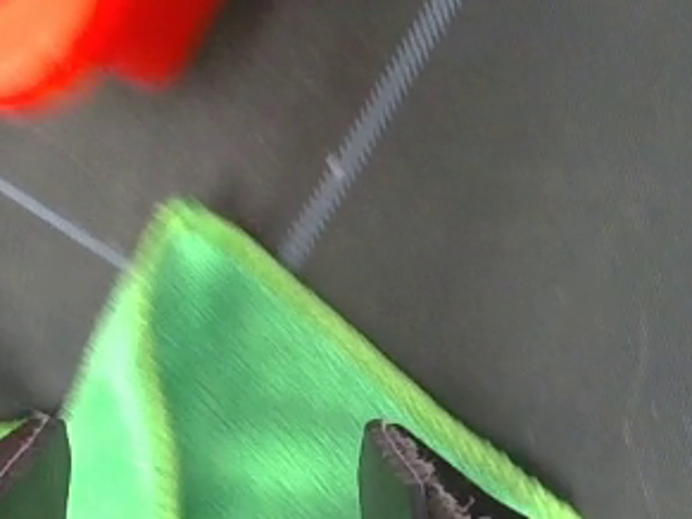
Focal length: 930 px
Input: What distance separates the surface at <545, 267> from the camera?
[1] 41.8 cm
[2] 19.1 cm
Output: 2
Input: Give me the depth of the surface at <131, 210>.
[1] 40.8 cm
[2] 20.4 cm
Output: 2
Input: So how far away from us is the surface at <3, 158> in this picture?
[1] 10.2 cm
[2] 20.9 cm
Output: 2
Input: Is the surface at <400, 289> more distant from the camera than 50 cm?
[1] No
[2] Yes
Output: 1
